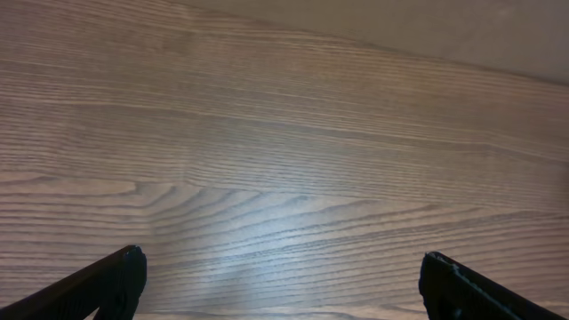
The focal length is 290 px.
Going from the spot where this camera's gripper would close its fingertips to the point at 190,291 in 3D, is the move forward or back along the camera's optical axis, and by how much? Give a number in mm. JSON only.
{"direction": "forward", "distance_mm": 183}

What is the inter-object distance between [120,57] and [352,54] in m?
0.320

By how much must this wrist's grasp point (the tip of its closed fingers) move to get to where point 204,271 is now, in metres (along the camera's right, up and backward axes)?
(-0.081, -0.077, -0.192)

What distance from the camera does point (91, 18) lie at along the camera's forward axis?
1.162 feet

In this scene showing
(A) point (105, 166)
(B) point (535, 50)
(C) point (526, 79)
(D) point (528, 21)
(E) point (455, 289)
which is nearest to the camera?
(E) point (455, 289)

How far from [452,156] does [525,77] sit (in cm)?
27.8

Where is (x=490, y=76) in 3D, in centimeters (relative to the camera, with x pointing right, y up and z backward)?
(36.6, 15.2, -51.1)

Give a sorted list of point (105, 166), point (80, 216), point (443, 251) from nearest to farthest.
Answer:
1. point (80, 216)
2. point (105, 166)
3. point (443, 251)

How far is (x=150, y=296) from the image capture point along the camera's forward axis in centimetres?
26.9

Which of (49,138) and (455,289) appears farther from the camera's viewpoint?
(49,138)

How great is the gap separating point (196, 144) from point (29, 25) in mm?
237

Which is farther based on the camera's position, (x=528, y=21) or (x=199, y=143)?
(x=528, y=21)

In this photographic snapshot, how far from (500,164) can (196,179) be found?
1.469 ft

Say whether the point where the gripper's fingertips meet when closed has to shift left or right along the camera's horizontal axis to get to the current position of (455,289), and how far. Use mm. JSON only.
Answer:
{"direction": "right", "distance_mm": 46}

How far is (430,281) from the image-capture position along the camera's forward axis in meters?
0.089

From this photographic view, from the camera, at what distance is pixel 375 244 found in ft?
1.130

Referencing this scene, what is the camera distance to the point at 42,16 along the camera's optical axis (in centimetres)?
33.9

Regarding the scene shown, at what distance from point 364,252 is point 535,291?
0.251 m

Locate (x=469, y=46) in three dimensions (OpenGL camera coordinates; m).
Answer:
(0.296, 0.183, -0.459)

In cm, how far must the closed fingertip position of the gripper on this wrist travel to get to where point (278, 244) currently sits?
22.8

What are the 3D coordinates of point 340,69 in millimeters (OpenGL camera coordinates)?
(80, 135, -426)

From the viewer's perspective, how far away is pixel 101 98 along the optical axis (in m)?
0.323

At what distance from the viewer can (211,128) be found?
34.3cm

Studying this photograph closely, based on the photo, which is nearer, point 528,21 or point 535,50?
point 528,21

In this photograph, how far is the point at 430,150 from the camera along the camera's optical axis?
1.368 feet

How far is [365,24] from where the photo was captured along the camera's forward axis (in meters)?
0.418

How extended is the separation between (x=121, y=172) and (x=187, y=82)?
0.132 metres
